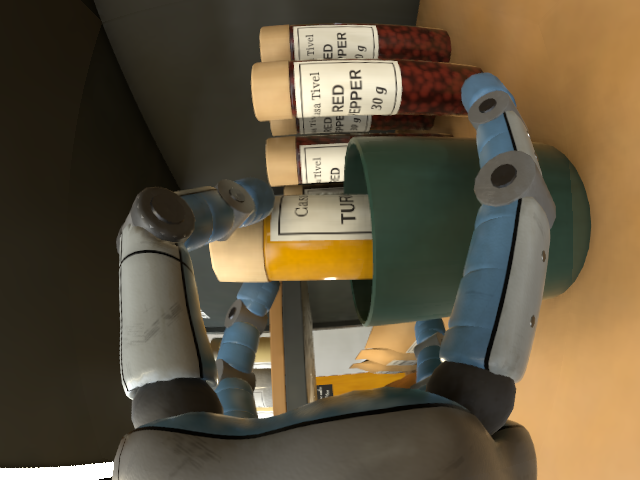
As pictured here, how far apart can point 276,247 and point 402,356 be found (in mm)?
620

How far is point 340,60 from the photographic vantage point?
0.156 metres

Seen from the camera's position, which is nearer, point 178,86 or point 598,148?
point 598,148

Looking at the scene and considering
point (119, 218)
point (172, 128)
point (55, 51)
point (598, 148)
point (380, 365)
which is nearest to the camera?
point (598, 148)

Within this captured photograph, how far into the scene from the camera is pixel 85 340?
0.196 m

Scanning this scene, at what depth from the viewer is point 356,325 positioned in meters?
1.059

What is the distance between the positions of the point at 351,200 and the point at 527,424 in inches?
6.00

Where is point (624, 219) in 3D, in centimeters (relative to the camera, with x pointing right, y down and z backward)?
(10.6, -0.7, -7.7)

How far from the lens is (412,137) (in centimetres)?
11.5

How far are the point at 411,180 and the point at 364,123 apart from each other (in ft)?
0.551

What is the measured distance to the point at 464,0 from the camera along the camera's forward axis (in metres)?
0.154

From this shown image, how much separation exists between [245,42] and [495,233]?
0.943ft

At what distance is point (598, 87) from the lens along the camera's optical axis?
0.255 feet

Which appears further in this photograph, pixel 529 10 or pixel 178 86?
pixel 178 86

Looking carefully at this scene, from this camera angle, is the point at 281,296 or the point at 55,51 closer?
the point at 55,51

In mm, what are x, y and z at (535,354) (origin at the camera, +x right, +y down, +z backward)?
(109, 58, -131)

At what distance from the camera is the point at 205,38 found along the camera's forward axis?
0.794 feet

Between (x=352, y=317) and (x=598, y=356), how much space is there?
0.975 metres

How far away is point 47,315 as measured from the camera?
0.158m

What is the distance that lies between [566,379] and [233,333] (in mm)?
147

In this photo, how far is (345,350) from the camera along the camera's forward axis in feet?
8.263

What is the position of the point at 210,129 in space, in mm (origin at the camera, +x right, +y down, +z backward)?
(-125, -126, -340)

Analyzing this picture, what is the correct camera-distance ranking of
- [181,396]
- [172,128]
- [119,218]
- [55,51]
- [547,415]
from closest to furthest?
[181,396] < [547,415] < [55,51] < [119,218] < [172,128]
